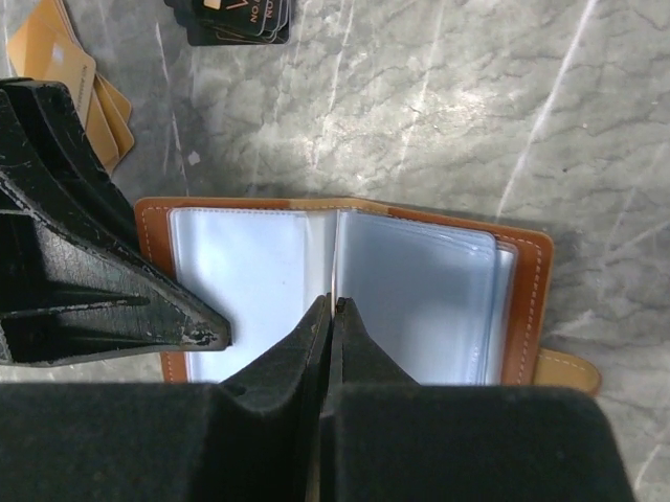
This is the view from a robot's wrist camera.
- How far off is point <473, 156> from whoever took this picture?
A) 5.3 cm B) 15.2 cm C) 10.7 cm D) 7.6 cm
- B
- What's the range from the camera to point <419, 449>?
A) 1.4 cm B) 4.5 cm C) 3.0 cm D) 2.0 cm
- C
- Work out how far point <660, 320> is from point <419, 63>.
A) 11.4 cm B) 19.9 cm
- A
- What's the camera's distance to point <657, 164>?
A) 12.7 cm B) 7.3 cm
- A
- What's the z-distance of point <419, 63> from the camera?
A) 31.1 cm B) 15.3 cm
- B
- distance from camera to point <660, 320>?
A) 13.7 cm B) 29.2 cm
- A
